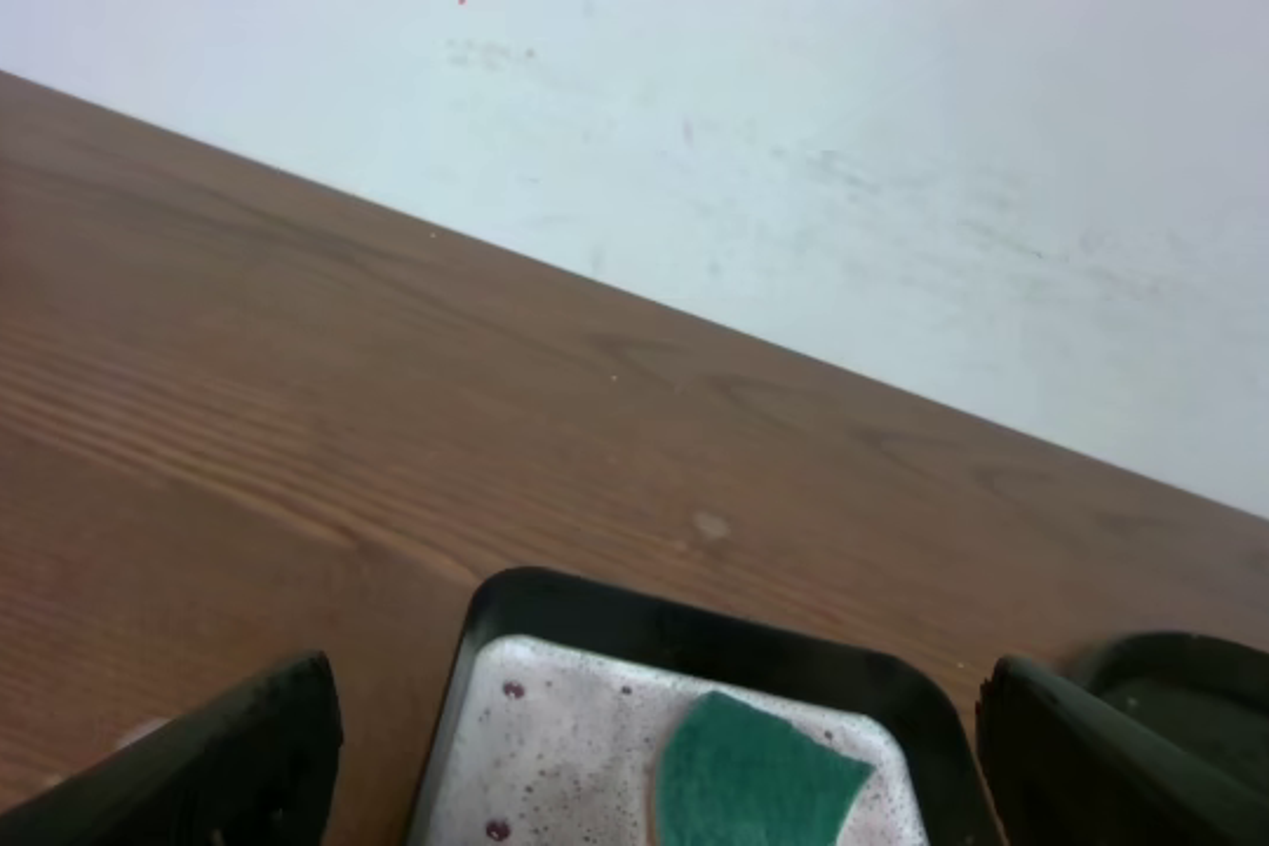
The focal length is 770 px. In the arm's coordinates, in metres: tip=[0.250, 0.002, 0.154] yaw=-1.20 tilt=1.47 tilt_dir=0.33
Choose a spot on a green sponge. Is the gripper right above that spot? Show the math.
Green sponge: at (757, 788)
Spot straight below the gripper: below the image
Offset right in the image ≈ 0.079 m
Offset up in the image ≈ 0.083 m
Image right, in the arm's axes = (cos(yaw), sin(yaw)) = (cos(-1.20), sin(-1.20)) = (0.362, -0.932)
Image up, in the arm's axes = (-sin(yaw), cos(yaw)) = (0.932, 0.362)
Move = offset right × image right + offset up × image up = 0.079 × (0.362, -0.932) + 0.083 × (0.932, 0.362) = (0.106, -0.044) m
Target = tip + move = (0.250, 0.002) + (0.106, -0.044) = (0.356, -0.042) m
Distance to move = √(0.106² + (-0.044)²) = 0.115 m
Lined up (within 0.02 m)? 0.115 ≥ 0.02, so no
